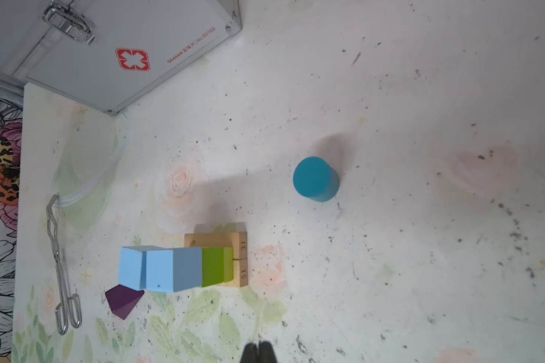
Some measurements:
Q: Guess the length of the light-blue cube at (173, 266).
A: 42 millimetres
Q: how far away is the purple roof-shaped block at (121, 297) from the camera in this shot
A: 323 millimetres
Q: What's the distance from my viewpoint to the light-blue cube at (173, 266)?
A: 180 millimetres
